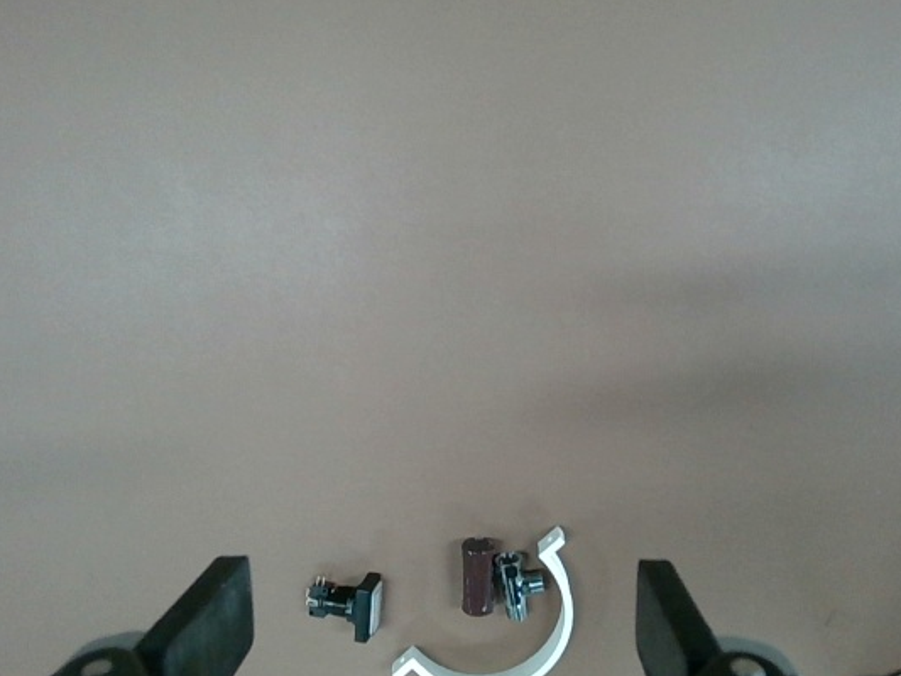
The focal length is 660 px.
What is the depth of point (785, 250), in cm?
55.2
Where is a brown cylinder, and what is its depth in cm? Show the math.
Pixel: (477, 551)
Opposite edges: (478, 538), (478, 616)
Size in pixels = 616 - 538 = 78 px
Real size: about 6.7 cm
Distance = focal length * real size / size in pixels = 660 * 6.7 / 78 = 56.7 cm
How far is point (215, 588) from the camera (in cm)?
13.3
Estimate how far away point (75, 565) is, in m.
0.581
